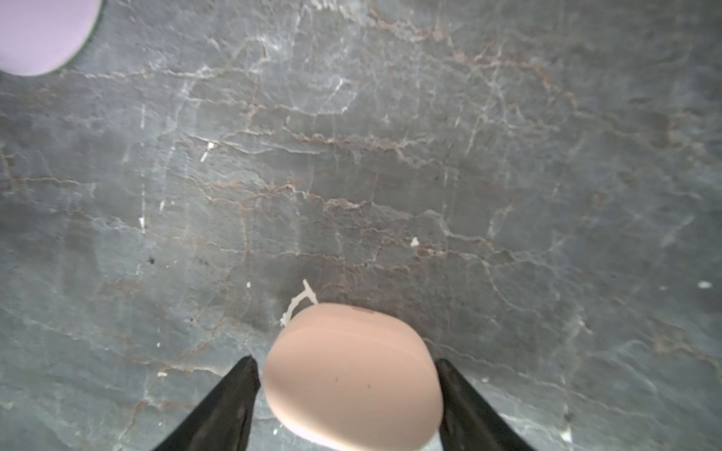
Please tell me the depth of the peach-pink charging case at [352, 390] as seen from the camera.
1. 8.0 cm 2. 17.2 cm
1
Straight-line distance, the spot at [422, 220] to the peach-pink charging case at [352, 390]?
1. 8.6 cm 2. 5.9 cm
2
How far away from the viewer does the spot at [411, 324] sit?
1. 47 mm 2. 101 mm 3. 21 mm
2
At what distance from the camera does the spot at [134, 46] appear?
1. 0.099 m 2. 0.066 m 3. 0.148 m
1
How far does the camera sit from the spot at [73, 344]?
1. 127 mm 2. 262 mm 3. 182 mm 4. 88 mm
1
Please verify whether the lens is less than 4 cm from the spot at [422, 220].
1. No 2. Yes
1
